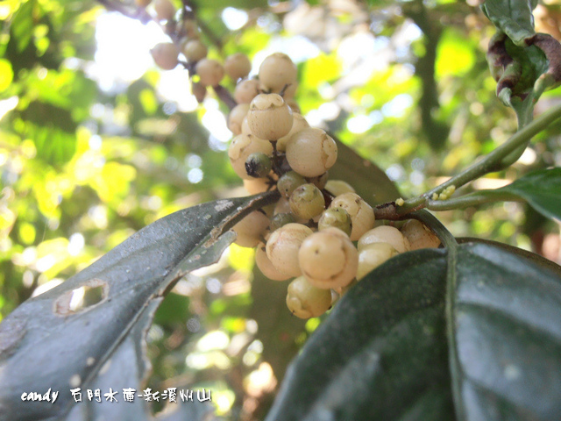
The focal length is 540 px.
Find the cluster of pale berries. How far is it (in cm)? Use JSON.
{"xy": [304, 198], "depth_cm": 4.9}
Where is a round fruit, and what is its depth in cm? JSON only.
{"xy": [329, 259], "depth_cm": 4.2}
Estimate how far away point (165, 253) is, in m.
0.05
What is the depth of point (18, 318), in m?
0.05
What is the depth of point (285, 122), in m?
0.05
